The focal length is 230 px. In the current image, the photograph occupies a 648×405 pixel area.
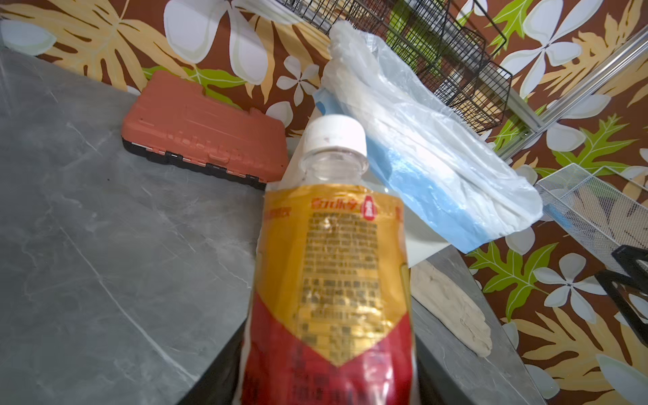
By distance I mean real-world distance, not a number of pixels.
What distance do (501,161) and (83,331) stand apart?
1.312 ft

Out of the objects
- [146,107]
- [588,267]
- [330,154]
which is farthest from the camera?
[588,267]

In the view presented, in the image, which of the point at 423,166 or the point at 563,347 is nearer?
the point at 423,166

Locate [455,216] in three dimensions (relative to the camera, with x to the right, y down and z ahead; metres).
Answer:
(0.104, 0.012, 0.179)

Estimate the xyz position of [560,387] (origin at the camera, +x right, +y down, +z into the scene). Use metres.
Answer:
(0.591, 0.435, 0.563)

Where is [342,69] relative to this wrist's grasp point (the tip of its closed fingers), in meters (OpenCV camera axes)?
(0.015, -0.141, 0.072)

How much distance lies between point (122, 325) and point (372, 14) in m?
0.578

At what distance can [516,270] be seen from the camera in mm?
688

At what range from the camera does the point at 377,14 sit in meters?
0.441

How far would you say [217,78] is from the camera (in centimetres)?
47.6

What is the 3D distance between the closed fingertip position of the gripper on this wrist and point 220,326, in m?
0.245

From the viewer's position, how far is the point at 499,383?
484 millimetres

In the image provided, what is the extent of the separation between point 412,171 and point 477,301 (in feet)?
2.174

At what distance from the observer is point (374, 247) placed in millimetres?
67

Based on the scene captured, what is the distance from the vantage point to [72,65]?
16.40 inches

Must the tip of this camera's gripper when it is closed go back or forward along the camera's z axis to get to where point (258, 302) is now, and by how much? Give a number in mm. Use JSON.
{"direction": "back", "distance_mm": 25}

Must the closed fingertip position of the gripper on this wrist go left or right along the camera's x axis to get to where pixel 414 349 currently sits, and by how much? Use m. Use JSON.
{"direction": "right", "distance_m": 0.028}

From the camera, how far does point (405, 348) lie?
0.063 m

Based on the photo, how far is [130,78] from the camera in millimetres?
448

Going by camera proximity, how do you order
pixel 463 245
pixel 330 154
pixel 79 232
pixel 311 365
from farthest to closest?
pixel 79 232
pixel 463 245
pixel 330 154
pixel 311 365

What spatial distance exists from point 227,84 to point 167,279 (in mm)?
383

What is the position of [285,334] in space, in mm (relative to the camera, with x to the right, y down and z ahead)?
(-10, 33, 60)

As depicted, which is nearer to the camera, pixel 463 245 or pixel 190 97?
pixel 463 245

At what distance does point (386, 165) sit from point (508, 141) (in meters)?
0.841

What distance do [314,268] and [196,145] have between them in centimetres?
37.9

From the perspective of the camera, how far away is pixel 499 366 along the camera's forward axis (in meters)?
0.515
